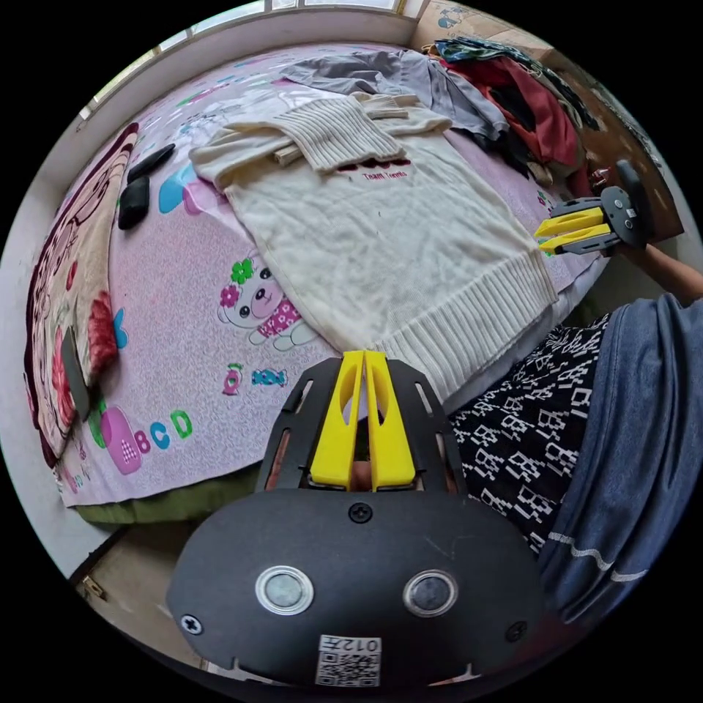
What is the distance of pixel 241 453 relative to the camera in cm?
22.5

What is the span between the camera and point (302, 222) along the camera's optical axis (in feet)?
0.784

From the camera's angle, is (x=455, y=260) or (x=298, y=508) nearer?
(x=298, y=508)

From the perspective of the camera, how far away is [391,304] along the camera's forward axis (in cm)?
23.7

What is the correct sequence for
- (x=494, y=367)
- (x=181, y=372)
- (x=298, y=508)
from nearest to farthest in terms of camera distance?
1. (x=298, y=508)
2. (x=181, y=372)
3. (x=494, y=367)

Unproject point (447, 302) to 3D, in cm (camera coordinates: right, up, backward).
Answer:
(12.0, 6.9, -24.2)

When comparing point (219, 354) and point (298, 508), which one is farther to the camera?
point (219, 354)

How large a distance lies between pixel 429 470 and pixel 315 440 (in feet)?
0.141

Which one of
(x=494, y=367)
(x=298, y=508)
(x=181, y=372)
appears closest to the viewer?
(x=298, y=508)

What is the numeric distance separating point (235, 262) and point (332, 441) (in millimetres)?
268

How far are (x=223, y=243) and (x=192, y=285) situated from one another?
0.245 ft

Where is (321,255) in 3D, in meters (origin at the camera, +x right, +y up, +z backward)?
(-0.040, 0.126, -0.239)

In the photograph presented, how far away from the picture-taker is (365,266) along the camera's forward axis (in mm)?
239

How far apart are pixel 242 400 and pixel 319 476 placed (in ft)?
0.705

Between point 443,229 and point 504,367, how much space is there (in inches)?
9.14

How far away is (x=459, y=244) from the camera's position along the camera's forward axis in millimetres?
255

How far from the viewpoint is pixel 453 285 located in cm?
24.8

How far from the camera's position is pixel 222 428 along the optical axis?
0.225 meters

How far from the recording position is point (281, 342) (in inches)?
9.19

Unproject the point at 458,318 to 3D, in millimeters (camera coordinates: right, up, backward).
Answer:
(134, 49, -242)

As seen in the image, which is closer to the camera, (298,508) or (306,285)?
(298,508)

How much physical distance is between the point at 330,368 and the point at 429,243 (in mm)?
246

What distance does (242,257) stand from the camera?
0.231m
